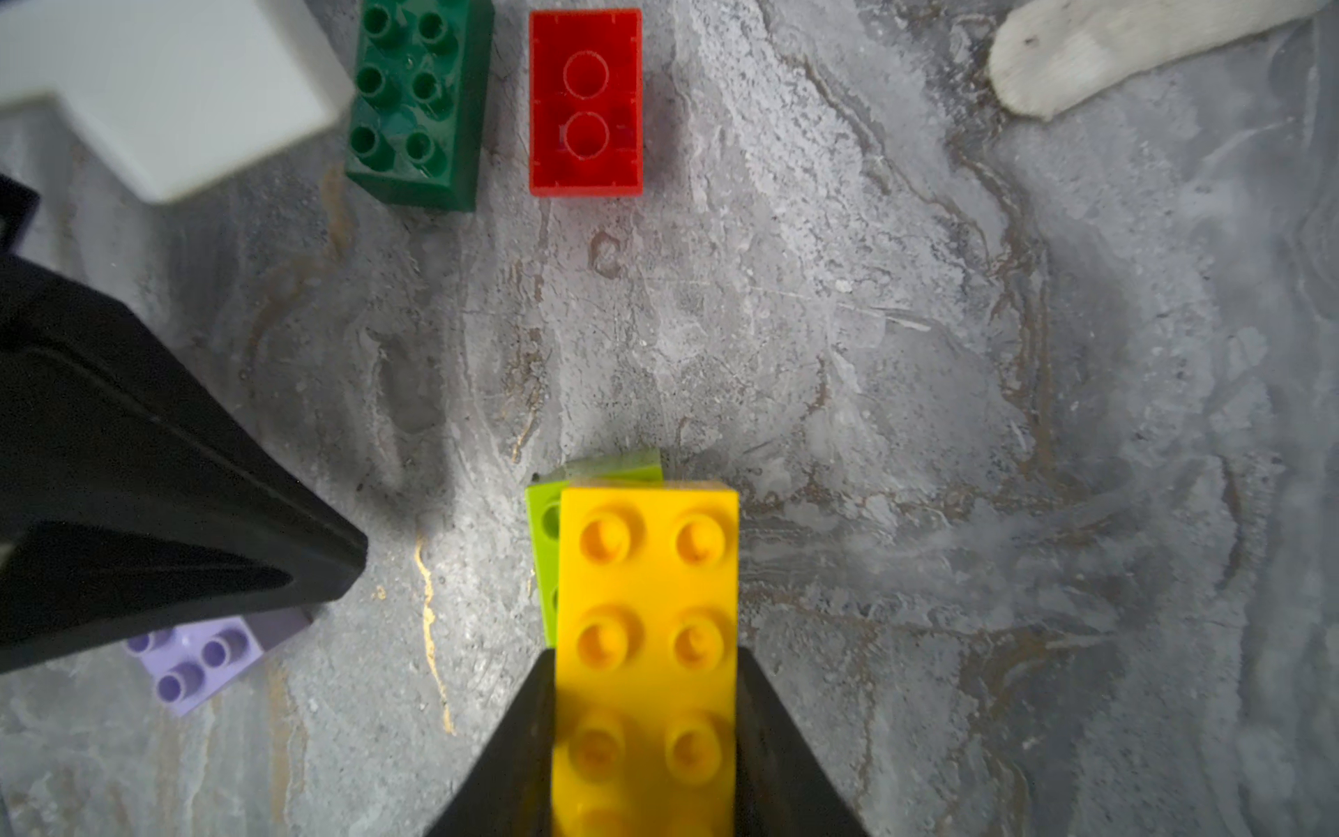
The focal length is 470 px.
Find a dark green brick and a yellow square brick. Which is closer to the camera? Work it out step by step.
Dark green brick: at (425, 42), depth ~ 13.2 cm
Yellow square brick: at (648, 545), depth ~ 8.3 cm
Depths: 8.3 < 13.2
Answer: yellow square brick
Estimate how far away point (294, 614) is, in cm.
15.0
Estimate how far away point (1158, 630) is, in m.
0.154
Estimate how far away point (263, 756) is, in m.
0.154
